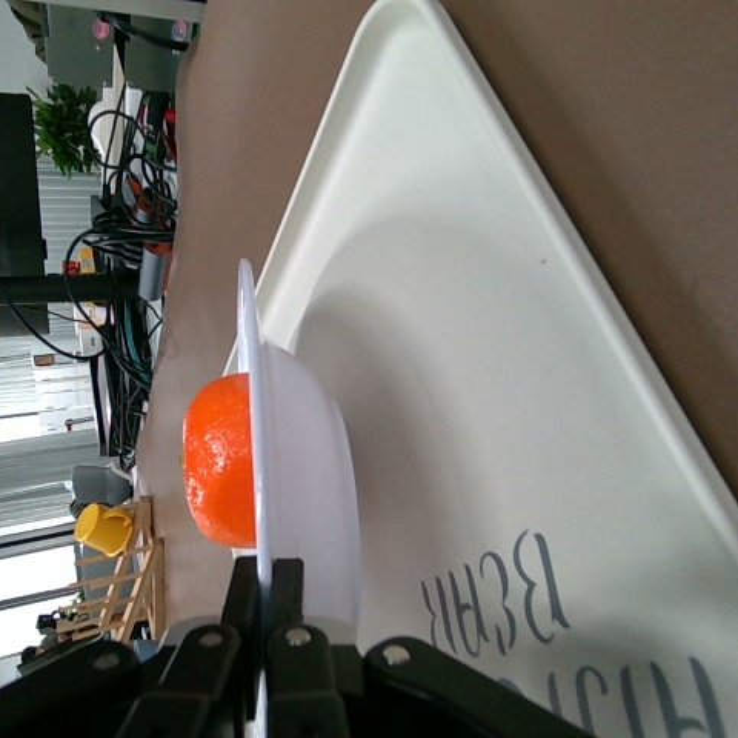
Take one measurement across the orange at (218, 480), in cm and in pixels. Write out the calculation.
True size ≈ 6.8 cm
Edges: (214, 380), (221, 544)
Apparent size = √((221 - 214)² + (544 - 380)²) = 164 px
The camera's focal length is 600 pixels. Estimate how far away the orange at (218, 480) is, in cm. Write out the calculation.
Distance from the camera = focal length × true size / apparent size = 600 × 6.8 / 164 = 24.9 cm
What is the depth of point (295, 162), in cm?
31.5
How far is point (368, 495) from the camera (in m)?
0.27
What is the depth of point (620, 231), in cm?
14.2
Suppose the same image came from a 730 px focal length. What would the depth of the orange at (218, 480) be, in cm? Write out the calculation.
Distance from the camera = focal length × true size / apparent size = 730 × 6.8 / 164 = 30.3 cm
